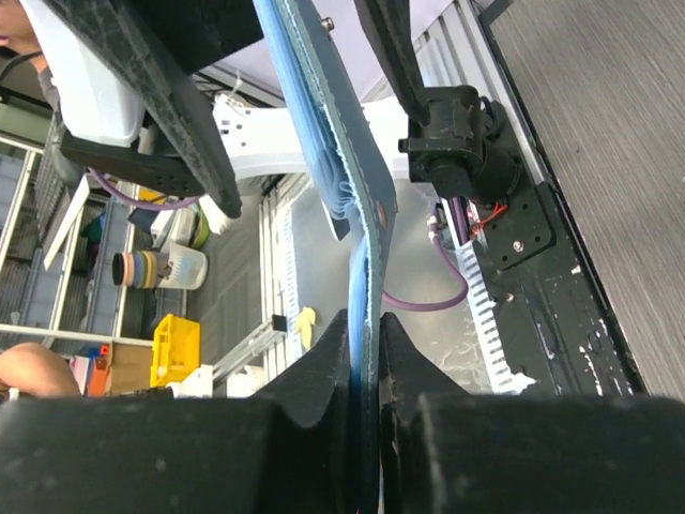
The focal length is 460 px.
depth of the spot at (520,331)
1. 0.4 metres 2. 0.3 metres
1
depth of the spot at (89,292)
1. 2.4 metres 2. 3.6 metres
2
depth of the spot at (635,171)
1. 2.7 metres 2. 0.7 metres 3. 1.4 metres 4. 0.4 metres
4
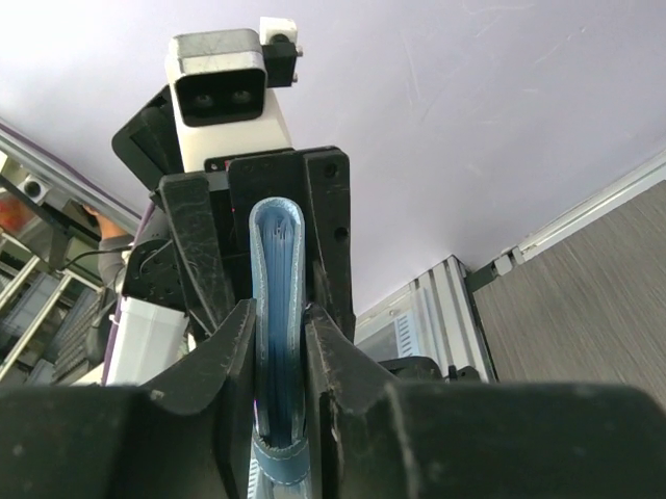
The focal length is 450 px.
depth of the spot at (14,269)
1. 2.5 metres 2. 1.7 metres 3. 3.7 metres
3
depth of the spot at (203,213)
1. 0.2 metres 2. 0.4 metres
1
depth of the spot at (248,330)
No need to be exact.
0.1 metres
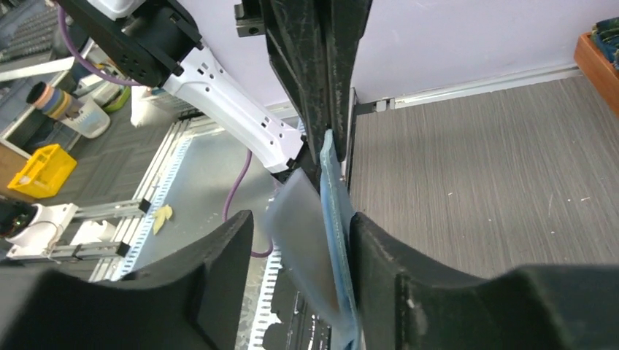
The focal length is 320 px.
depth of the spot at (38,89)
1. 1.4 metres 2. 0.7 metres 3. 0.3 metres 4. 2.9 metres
4
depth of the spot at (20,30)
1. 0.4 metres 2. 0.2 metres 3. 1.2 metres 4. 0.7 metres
4
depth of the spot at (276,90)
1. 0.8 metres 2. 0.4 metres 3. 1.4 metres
1
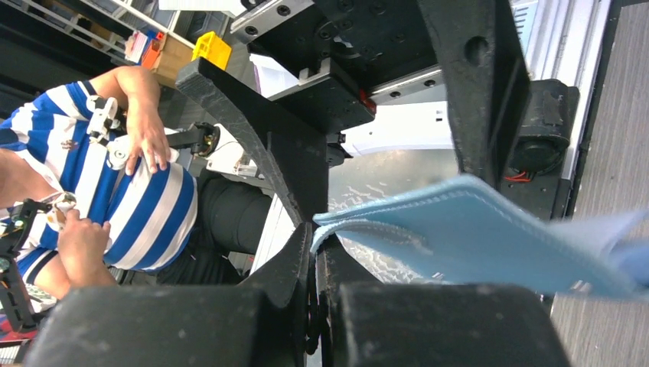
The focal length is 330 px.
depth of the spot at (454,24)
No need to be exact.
0.1 metres
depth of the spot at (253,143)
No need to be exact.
0.2 metres
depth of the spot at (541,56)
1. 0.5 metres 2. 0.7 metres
1
